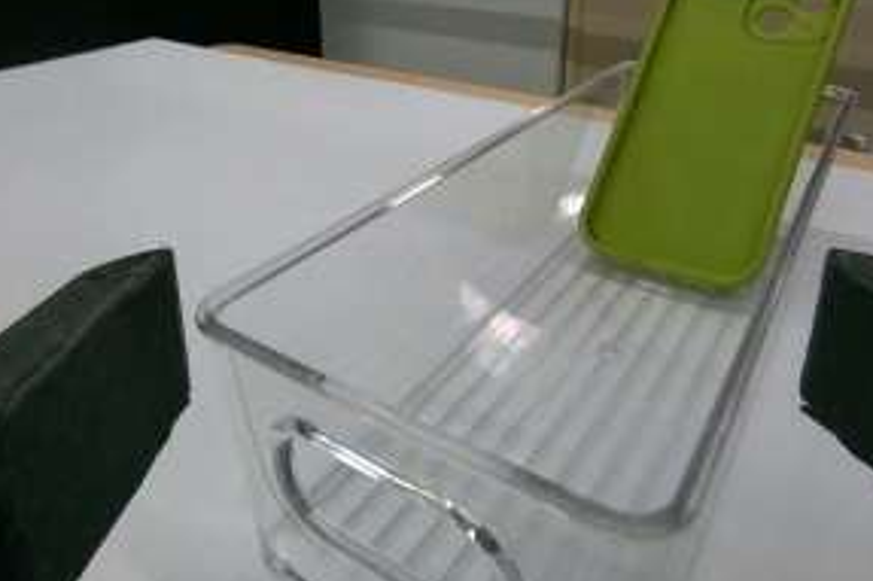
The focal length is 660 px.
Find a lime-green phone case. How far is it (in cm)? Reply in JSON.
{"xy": [698, 168], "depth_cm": 27.7}
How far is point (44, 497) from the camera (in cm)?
6.4
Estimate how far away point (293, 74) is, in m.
0.588
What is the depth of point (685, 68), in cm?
29.4
